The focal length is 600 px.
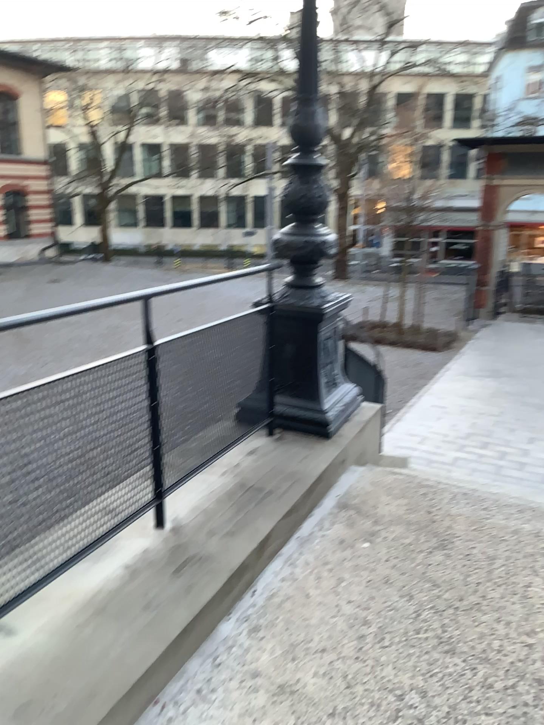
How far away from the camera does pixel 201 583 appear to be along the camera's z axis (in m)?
2.20

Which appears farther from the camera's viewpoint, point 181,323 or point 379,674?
point 181,323

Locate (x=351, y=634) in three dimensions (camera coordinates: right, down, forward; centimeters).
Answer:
(29, 101, 216)

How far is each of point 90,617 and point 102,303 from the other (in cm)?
108

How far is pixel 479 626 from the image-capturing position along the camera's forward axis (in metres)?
2.20

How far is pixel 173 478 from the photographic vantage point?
268 centimetres

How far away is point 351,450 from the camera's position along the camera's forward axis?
12.3 ft

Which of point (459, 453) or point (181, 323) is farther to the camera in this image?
point (459, 453)

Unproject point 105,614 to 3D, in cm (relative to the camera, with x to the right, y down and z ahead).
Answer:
(-57, 89, 205)

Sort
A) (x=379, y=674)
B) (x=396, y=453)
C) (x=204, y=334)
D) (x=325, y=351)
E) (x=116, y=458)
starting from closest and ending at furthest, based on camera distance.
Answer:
(x=379, y=674) < (x=116, y=458) < (x=204, y=334) < (x=325, y=351) < (x=396, y=453)

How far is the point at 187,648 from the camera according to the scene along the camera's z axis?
2031mm

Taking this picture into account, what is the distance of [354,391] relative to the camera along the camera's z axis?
13.3ft

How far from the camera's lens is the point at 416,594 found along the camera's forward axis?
2.38 meters

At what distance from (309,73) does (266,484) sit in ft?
7.33

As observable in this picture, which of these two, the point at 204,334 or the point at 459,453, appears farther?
the point at 459,453

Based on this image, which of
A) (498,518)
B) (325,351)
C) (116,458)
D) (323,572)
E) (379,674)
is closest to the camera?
(379,674)

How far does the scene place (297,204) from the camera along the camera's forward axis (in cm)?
340

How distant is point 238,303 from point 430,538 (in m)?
1.46

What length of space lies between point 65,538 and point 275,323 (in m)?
1.82

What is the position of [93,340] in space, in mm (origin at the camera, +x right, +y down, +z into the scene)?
(-628, -52, 2123)

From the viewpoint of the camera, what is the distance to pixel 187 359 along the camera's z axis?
265 cm

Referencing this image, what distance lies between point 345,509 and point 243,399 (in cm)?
78

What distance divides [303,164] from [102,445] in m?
1.97
